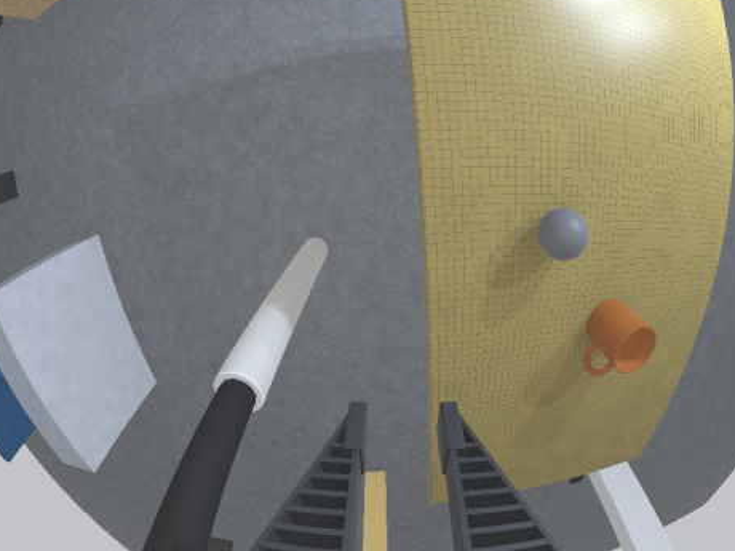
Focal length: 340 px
> What's the z-distance of the mug @ column 611, row 334 from the camera? No need to be exact. Reply in plain English.
The depth is 38 centimetres.
> Range to the ball @ column 563, row 233? No need to be exact. Reply in plain English.
34 centimetres or so.
> Pixel column 297, row 390 vs pixel column 333, row 211: how much deeper into the scene is the first? No need to be exact. Reply in plain English.
Just about 30 centimetres.
